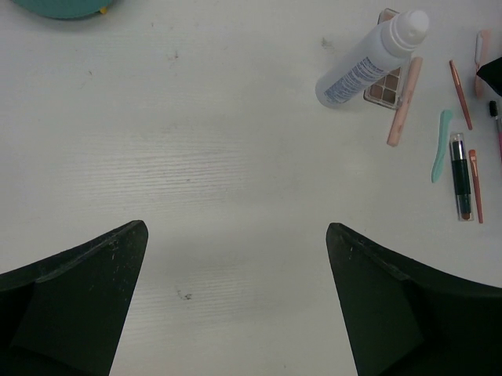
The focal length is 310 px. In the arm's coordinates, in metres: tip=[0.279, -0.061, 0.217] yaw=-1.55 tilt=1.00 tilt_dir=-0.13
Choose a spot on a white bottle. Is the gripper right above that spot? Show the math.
White bottle: pixel (369, 59)
Where the gripper would land: (201, 224)
Offset right in the picture ≈ 0.141 m
Offset up in the picture ≈ 0.153 m
Picture right, in the arm's axes = (cos(yaw), sin(yaw)) = (cos(-1.55), sin(-1.55)) = (0.021, -1.000)
Picture up, in the arm's axes = (-sin(yaw), cos(yaw)) = (1.000, 0.021)
Move = offset right × picture right + offset up × picture up = 0.141 × (0.021, -1.000) + 0.153 × (1.000, 0.021) = (0.156, -0.138) m
Goal = tip + move = (0.279, -0.061) + (0.156, -0.138) = (0.435, -0.199) m
Length of the move = √(0.156² + (-0.138)²) = 0.208 m
Lined up (within 0.02 m)? 0.208 ≥ 0.02, so no
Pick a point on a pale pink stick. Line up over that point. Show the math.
Pale pink stick: pixel (404, 102)
Where the gripper would land: (201, 224)
Offset right in the picture ≈ 0.261 m
Offset up in the picture ≈ 0.162 m
Picture right, in the arm's axes = (cos(yaw), sin(yaw)) = (cos(-1.55), sin(-1.55)) = (0.021, -1.000)
Picture up, in the arm's axes = (-sin(yaw), cos(yaw)) = (1.000, 0.021)
Move = offset right × picture right + offset up × picture up = 0.261 × (0.021, -1.000) + 0.162 × (1.000, 0.021) = (0.167, -0.258) m
Goal = tip + move = (0.279, -0.061) + (0.167, -0.258) = (0.446, -0.319) m
Length of the move = √(0.167² + (-0.258)²) = 0.307 m
Already lined up (within 0.02 m)? 0.307 ≥ 0.02, so no
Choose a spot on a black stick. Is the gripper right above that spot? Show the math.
Black stick: pixel (461, 176)
Where the gripper would land: (201, 224)
Offset right in the picture ≈ 0.349 m
Offset up in the picture ≈ 0.066 m
Picture right, in the arm's axes = (cos(yaw), sin(yaw)) = (cos(-1.55), sin(-1.55)) = (0.021, -1.000)
Picture up, in the arm's axes = (-sin(yaw), cos(yaw)) = (1.000, 0.021)
Move = offset right × picture right + offset up × picture up = 0.349 × (0.021, -1.000) + 0.066 × (1.000, 0.021) = (0.073, -0.348) m
Goal = tip + move = (0.279, -0.061) + (0.073, -0.348) = (0.352, -0.409) m
Length of the move = √(0.073² + (-0.348)²) = 0.356 m
Lined up (within 0.02 m)? 0.356 ≥ 0.02, so no
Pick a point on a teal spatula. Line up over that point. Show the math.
Teal spatula: pixel (441, 145)
Where the gripper would land: (201, 224)
Offset right in the picture ≈ 0.325 m
Offset up in the picture ≈ 0.109 m
Picture right, in the arm's axes = (cos(yaw), sin(yaw)) = (cos(-1.55), sin(-1.55)) = (0.021, -1.000)
Picture up, in the arm's axes = (-sin(yaw), cos(yaw)) = (1.000, 0.021)
Move = offset right × picture right + offset up × picture up = 0.325 × (0.021, -1.000) + 0.109 × (1.000, 0.021) = (0.116, -0.323) m
Goal = tip + move = (0.279, -0.061) + (0.116, -0.323) = (0.395, -0.384) m
Length of the move = √(0.116² + (-0.323)²) = 0.343 m
Already lined up (within 0.02 m)? 0.343 ≥ 0.02, so no
